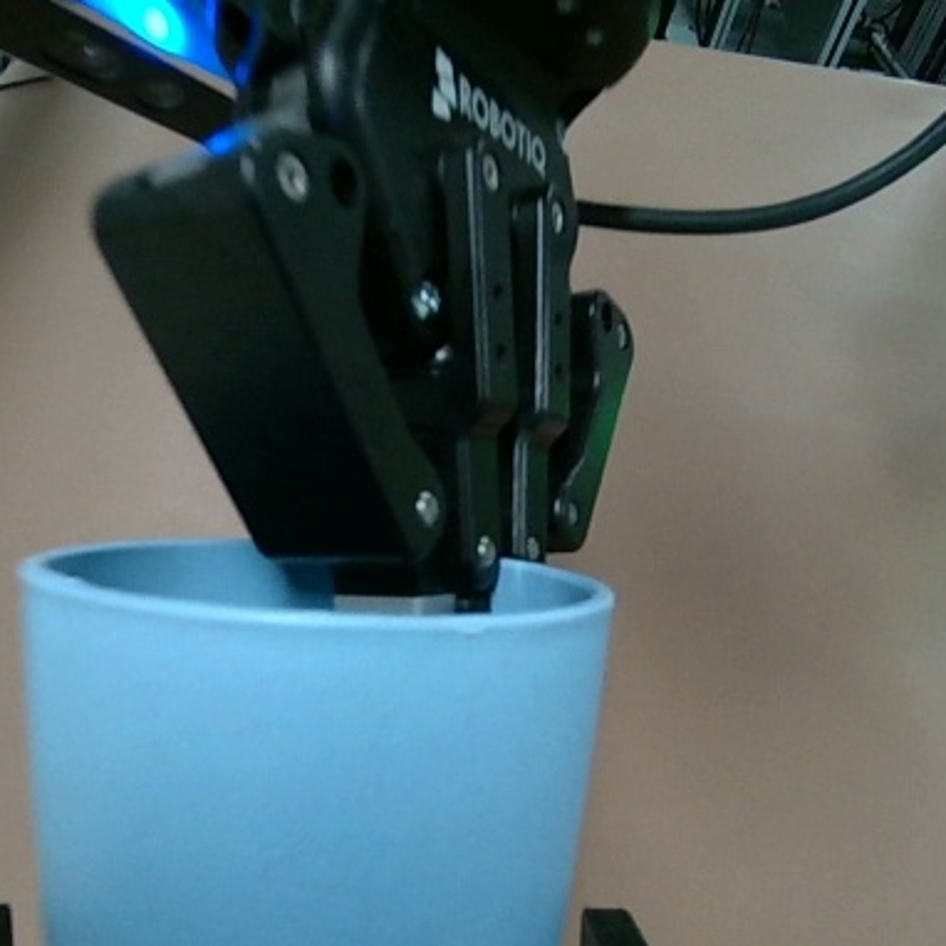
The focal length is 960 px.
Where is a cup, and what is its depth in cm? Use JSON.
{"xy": [308, 806], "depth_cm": 12.6}
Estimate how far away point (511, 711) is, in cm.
13.3
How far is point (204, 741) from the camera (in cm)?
12.5
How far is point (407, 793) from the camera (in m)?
0.128
